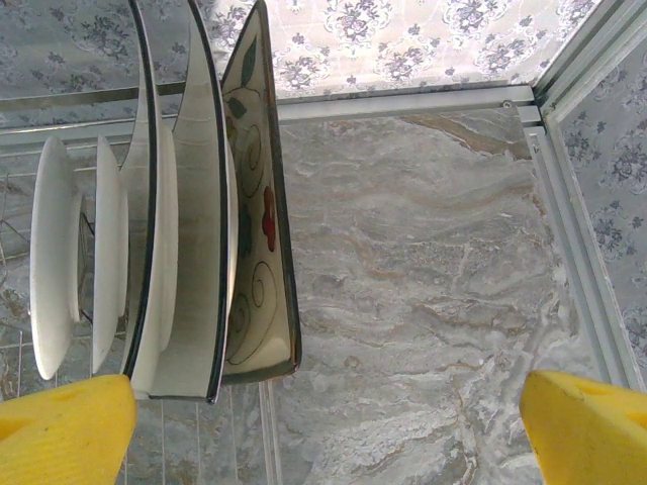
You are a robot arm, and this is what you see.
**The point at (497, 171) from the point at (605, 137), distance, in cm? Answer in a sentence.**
From the point at (497, 171) to the point at (605, 137) it is 12.8 cm.

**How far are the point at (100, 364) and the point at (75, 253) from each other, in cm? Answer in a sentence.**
Measured point to point, the point at (100, 364) and the point at (75, 253) are 7.7 cm apart.

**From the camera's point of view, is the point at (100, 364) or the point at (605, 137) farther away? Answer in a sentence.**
Out of the point at (605, 137) and the point at (100, 364), the one further from the camera is the point at (605, 137).

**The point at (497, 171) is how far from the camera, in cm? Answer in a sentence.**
The camera is separated from the point at (497, 171) by 43.7 cm.

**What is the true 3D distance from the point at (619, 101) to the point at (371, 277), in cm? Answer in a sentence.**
Between the point at (619, 101) and the point at (371, 277), the distance is 32.3 cm.

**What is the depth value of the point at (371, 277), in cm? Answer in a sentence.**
Measured from the camera, the point at (371, 277) is 39.9 cm away.

